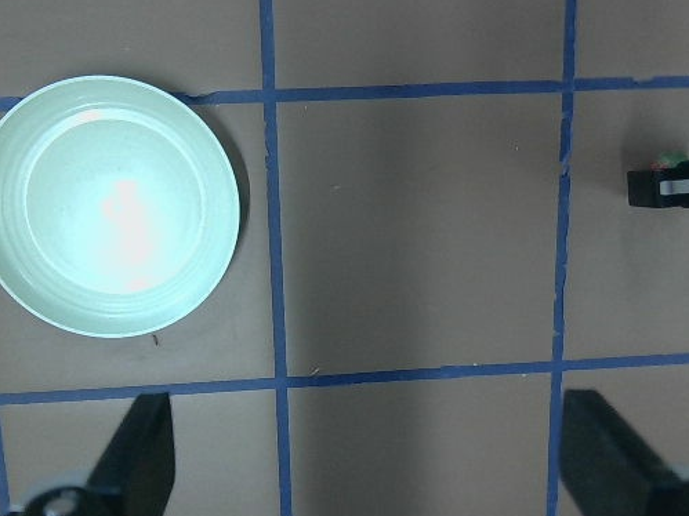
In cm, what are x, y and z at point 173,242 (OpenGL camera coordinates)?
(-13.4, 1.2, -50.2)

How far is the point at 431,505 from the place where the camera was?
22.85 inches

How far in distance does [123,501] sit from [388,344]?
444 mm

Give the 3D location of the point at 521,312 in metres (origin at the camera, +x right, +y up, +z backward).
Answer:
(0.149, -0.046, -0.553)

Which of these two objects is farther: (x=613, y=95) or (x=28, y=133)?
(x=613, y=95)

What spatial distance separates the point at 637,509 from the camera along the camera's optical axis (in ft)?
0.369

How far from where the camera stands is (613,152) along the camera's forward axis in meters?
0.535

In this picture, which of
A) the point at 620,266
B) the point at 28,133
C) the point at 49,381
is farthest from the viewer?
the point at 620,266

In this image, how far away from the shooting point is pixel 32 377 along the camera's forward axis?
1.702ft

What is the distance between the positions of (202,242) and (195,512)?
0.241 m

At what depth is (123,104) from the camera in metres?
0.473

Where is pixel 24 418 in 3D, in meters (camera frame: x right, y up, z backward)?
(-0.265, -0.133, -0.525)

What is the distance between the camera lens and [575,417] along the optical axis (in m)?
0.138

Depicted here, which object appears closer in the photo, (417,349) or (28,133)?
(28,133)

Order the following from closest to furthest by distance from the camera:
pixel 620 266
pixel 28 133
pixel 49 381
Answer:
pixel 28 133
pixel 49 381
pixel 620 266

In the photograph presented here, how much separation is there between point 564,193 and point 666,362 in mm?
180

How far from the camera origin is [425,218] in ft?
1.733

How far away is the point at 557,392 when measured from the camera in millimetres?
571

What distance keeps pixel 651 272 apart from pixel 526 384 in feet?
0.464

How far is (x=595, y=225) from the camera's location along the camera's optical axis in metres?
0.545

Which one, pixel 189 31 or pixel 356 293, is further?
pixel 356 293

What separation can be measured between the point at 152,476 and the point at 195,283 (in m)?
0.383

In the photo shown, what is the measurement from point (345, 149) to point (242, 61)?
105 mm
